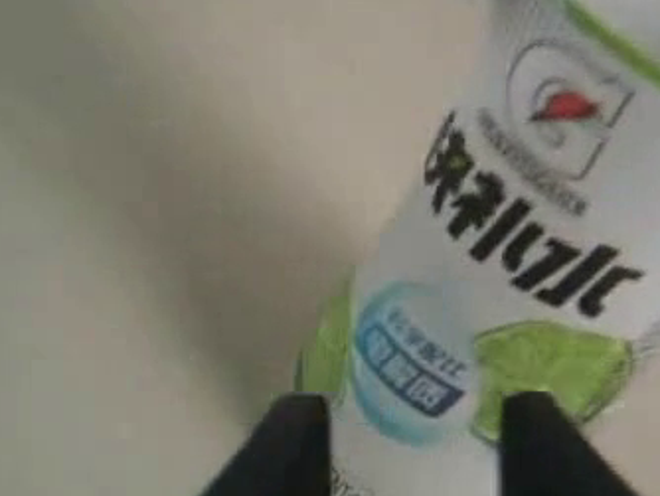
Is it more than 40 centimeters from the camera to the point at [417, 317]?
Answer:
No
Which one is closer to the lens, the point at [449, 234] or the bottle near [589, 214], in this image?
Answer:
The bottle near [589, 214]
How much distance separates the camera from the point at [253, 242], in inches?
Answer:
11.5 inches
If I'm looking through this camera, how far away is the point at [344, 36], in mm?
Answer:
380 millimeters
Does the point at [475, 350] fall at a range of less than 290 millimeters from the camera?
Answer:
Yes
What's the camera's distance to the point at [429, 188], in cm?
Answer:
17.3 centimeters
